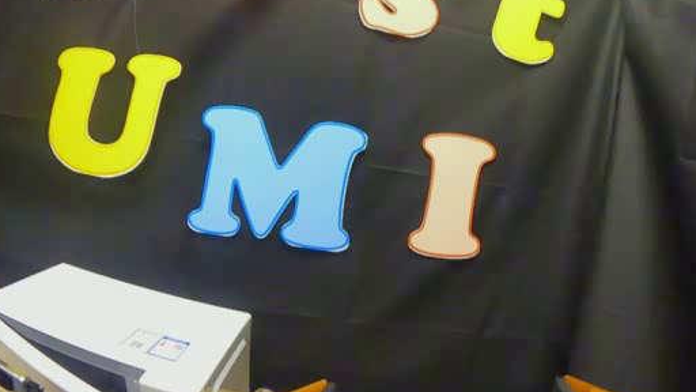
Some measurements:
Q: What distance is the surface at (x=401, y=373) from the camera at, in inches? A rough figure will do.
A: 38 inches
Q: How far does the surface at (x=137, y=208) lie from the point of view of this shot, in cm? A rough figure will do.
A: 92 centimetres
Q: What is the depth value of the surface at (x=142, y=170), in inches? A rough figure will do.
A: 36 inches
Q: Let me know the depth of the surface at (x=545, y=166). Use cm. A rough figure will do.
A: 94 centimetres
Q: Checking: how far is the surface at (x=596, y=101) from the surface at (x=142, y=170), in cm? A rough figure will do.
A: 107 centimetres
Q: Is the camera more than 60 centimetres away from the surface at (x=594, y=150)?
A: Yes
